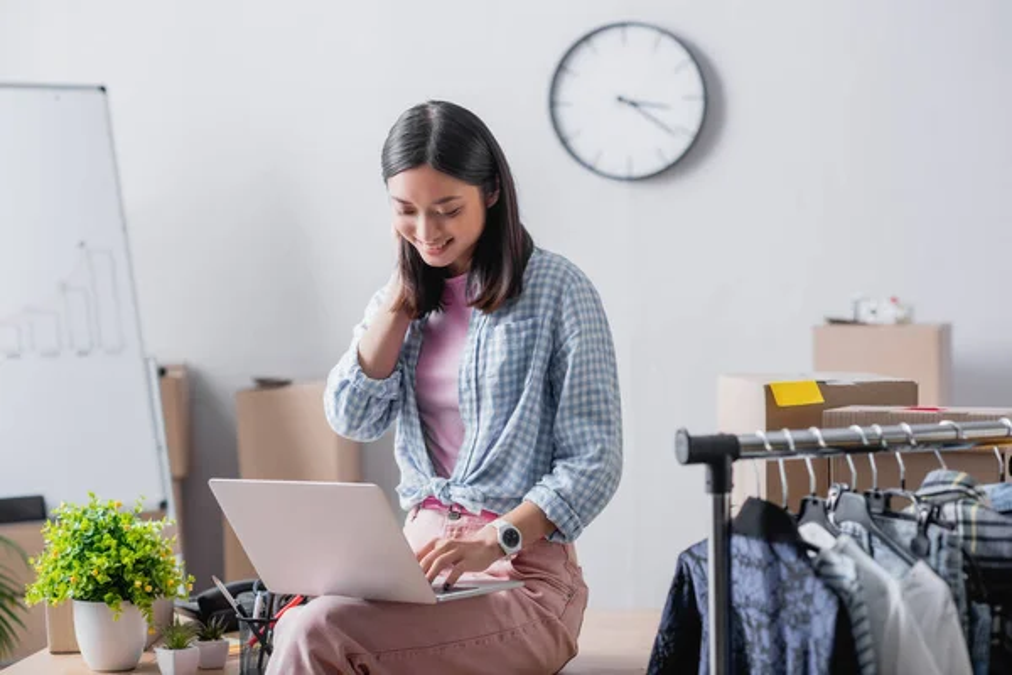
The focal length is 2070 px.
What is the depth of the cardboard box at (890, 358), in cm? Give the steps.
Opposite edges: (812, 362), (951, 362)
Actual size ≈ 27.1 cm
Apparent size = 951 - 812 = 139 px
Depth = focal length · actual size / apparent size = 2070 · 27.1 / 139 = 403.6 cm
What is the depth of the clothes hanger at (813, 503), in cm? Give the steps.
Opposite edges: (813, 428), (826, 531)
Actual size ≈ 12.6 cm
Apparent size = √((826 - 813)² + (531 - 428)²) = 104 px
Depth = focal length · actual size / apparent size = 2070 · 12.6 / 104 = 250.8 cm
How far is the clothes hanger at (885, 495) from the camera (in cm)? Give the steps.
Opposite edges: (896, 425), (887, 510)
Actual size ≈ 10.5 cm
Apparent size = √((896 - 887)² + (510 - 425)²) = 85 px
Depth = focal length · actual size / apparent size = 2070 · 10.5 / 85 = 255.7 cm
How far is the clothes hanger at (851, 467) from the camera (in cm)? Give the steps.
Opposite edges: (839, 428), (833, 510)
Actual size ≈ 10.1 cm
Apparent size = √((839 - 833)² + (510 - 428)²) = 82 px
Depth = focal length · actual size / apparent size = 2070 · 10.1 / 82 = 255.0 cm
